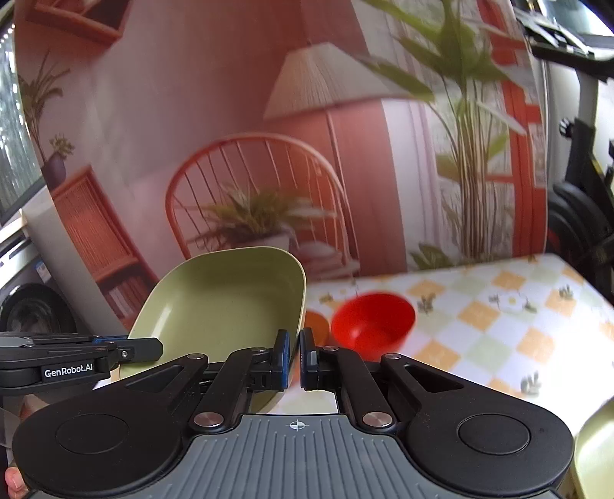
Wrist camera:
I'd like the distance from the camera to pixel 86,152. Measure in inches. around 20.5 inches
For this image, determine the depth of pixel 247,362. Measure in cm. around 9.0 centimeters
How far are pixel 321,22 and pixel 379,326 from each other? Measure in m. around 0.545 meters
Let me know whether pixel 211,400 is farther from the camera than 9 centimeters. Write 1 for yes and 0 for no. 0
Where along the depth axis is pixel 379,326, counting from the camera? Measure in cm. around 42.1 centimeters
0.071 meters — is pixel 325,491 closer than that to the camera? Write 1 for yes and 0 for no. 1
